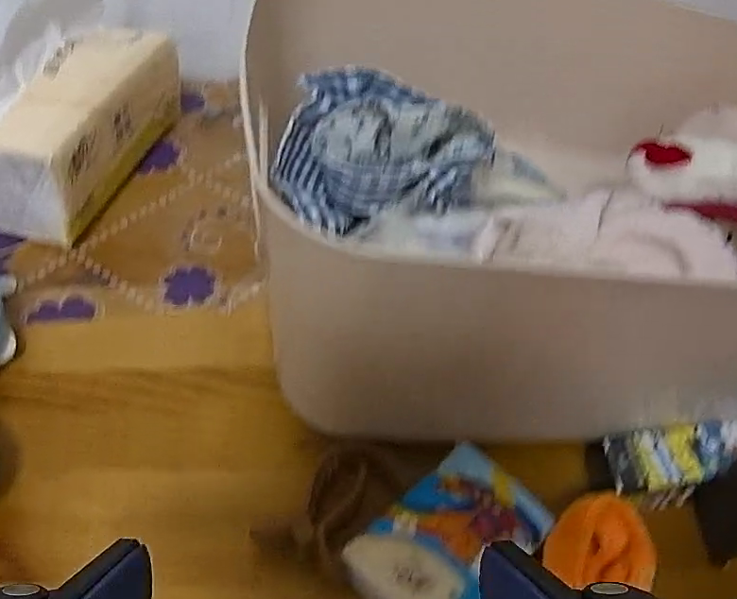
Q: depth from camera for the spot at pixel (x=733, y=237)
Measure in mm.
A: 275mm
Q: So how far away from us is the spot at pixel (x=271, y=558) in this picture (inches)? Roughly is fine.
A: 10in
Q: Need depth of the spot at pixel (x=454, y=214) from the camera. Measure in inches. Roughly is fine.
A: 10in
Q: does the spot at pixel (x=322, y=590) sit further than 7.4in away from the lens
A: Yes
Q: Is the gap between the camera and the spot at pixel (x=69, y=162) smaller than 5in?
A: No
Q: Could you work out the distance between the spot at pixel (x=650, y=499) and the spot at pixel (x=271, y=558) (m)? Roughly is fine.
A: 0.16m
